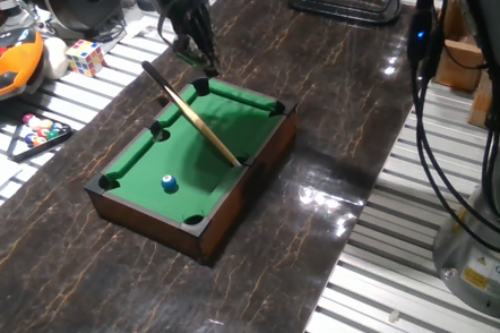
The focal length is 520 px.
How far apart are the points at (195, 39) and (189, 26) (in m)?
0.025
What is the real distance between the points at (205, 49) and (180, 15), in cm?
7.7
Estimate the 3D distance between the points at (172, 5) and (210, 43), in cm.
10.9
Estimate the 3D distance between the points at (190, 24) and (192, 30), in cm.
0.9
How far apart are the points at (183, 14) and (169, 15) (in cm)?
2.1
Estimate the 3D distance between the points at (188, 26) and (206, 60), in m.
0.071
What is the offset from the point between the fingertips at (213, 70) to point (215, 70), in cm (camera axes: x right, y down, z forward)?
0.6, 0.3, -1.6
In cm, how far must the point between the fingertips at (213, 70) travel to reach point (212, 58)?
2.1
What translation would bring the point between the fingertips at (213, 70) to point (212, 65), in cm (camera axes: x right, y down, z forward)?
0.1, -0.4, -2.4
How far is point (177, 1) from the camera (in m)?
0.718
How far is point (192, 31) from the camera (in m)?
0.764
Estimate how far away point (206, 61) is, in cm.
81.0
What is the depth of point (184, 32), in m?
0.747
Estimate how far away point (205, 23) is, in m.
0.793
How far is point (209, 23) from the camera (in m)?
0.820
